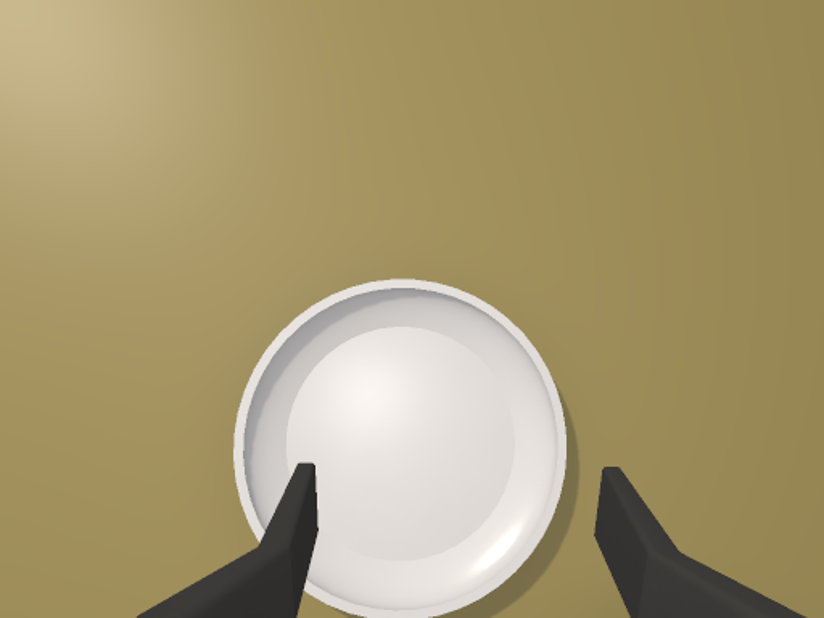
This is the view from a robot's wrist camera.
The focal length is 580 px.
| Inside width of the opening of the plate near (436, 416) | 13.3 centimeters |
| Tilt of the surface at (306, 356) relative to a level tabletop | 24 deg |
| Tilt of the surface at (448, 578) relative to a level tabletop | 30 deg |
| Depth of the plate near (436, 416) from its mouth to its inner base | 1.1 centimeters |
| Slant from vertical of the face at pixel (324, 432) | 90 deg |
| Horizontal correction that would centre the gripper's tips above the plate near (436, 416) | 0.3 centimeters |
